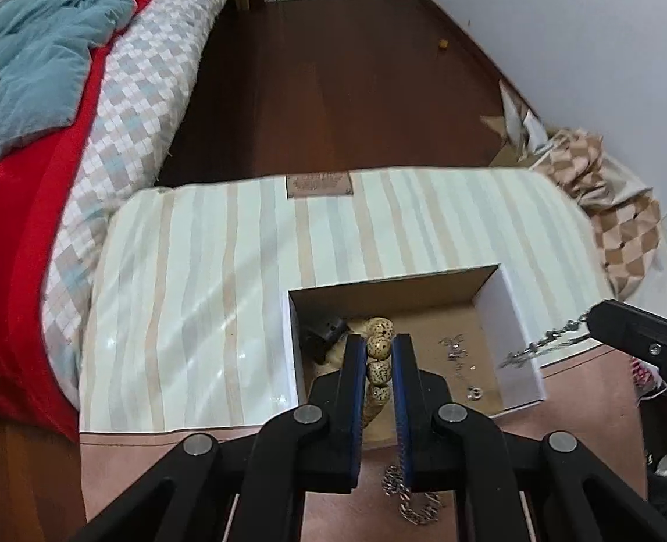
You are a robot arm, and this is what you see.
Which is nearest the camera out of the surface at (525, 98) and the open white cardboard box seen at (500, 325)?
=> The open white cardboard box seen at (500, 325)
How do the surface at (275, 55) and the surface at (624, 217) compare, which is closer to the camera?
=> The surface at (624, 217)
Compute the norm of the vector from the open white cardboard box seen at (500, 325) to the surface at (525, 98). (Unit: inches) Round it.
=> 48 in
